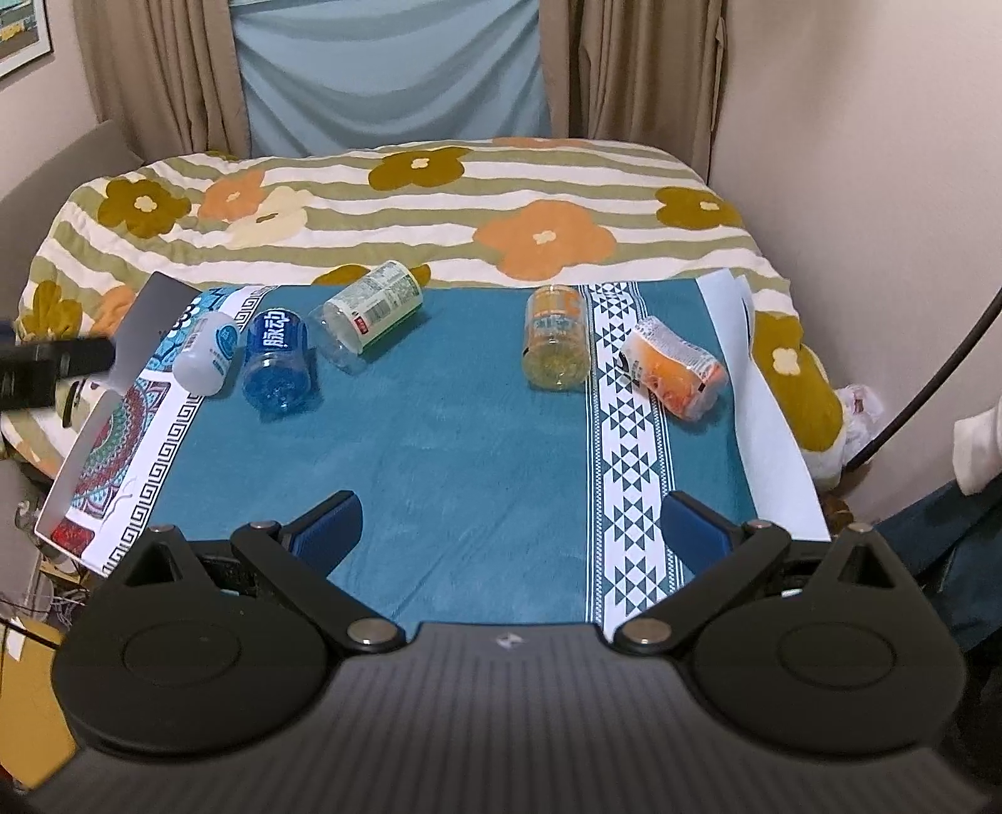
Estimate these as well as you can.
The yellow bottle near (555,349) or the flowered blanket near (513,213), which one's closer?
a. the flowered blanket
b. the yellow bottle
b
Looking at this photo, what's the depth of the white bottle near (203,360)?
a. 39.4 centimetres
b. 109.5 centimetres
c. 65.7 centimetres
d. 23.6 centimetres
a
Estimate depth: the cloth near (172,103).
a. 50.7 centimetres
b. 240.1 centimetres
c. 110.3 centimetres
c
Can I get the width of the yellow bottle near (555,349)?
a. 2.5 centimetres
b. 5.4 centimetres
b
